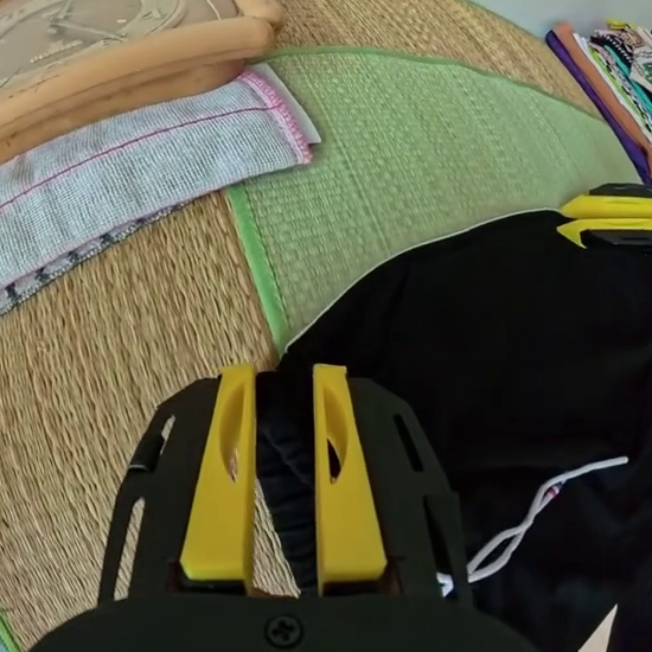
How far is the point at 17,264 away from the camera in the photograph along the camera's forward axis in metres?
0.179

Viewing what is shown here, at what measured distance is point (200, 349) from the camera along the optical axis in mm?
226

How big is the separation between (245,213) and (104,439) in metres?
0.202

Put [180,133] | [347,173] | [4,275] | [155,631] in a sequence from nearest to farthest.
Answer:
[155,631], [4,275], [180,133], [347,173]

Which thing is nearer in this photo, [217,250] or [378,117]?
[217,250]

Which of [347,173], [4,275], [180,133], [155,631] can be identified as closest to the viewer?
[155,631]

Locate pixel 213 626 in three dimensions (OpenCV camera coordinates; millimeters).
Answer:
(-18, 50, 39)

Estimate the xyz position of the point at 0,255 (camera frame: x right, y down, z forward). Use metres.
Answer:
(-0.239, -0.065, 0.173)

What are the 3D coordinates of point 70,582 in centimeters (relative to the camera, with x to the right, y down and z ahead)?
(-18.7, 18.4, 14.8)

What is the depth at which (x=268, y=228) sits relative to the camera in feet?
0.861

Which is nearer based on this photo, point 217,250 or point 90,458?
point 90,458

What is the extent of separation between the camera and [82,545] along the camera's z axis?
0.161m

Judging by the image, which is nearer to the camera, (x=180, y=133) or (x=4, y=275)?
(x=4, y=275)

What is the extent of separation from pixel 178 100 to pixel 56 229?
159 mm

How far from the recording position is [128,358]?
0.683 feet

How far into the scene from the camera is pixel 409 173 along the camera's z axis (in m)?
0.326

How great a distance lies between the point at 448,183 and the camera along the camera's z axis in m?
0.341

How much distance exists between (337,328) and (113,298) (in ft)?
0.564

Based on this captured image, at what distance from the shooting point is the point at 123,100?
0.733ft

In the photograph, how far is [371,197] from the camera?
30.1cm

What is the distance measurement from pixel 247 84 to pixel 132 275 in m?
0.213

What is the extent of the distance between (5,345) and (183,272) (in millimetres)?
153

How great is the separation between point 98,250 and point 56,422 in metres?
0.133
